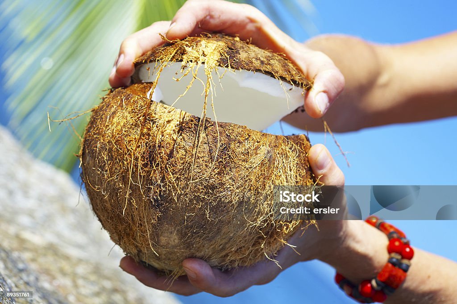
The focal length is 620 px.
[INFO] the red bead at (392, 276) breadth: 15 mm.
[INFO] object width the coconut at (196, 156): 114 mm.
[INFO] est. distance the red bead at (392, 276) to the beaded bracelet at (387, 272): 4 mm.
